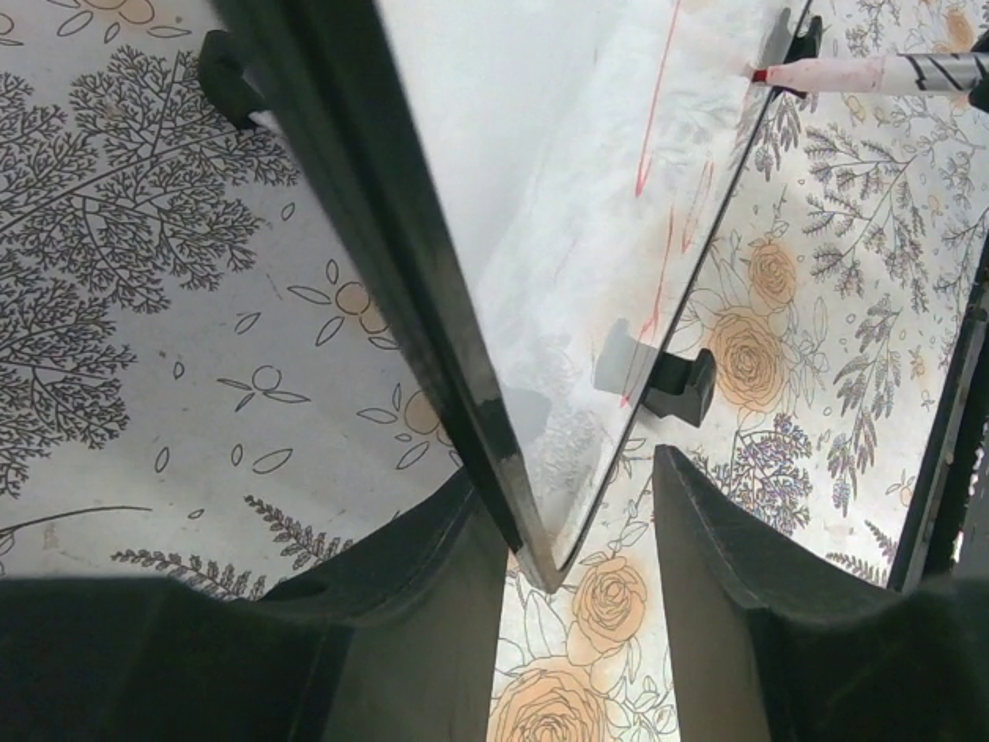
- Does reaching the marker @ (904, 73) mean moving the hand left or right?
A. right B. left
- A.
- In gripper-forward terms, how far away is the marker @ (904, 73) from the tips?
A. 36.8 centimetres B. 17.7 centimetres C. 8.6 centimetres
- C.
